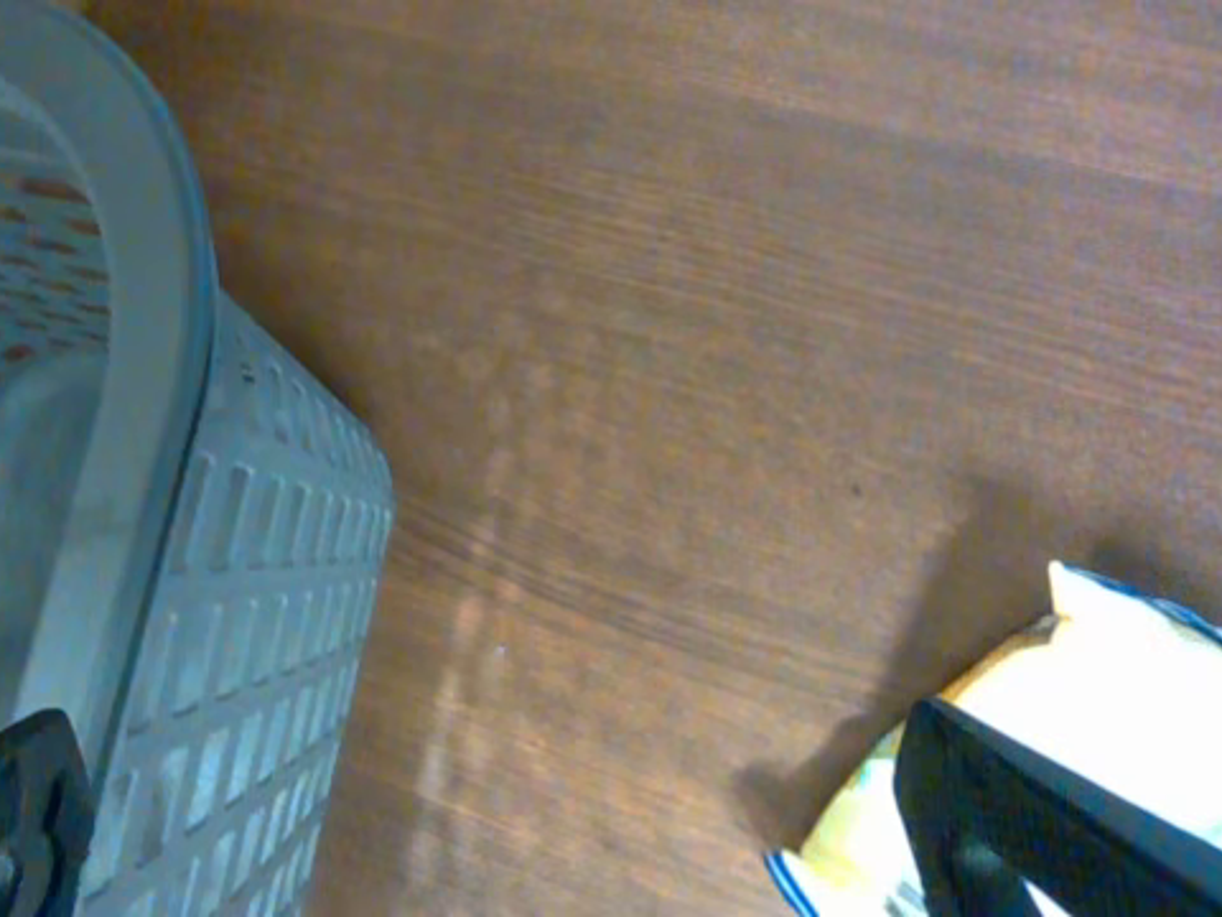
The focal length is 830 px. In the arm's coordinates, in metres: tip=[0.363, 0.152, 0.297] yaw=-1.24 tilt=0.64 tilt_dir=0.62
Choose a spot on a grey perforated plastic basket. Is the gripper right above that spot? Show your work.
Grey perforated plastic basket: at (39, 492)
Where the gripper would land: (628, 632)
Offset right in the image ~ -0.306 m
Offset up in the image ~ 0.068 m
Image right, in the arm's axes = (cos(yaw), sin(yaw)) = (cos(-1.24), sin(-1.24)) = (0.325, -0.946)
Image up, in the arm's axes = (-sin(yaw), cos(yaw)) = (0.946, 0.325)
Move = offset right * image right + offset up * image up = -0.306 * (0.325, -0.946) + 0.068 * (0.946, 0.325) = (-0.035, 0.312) m
Target = tip + move = (0.363, 0.152) + (-0.035, 0.312) = (0.328, 0.464) m
Distance to move = sqrt((-0.035)**2 + 0.312**2) = 0.314 m
Lined up (within 0.02 m)? 0.314 >= 0.02, so no
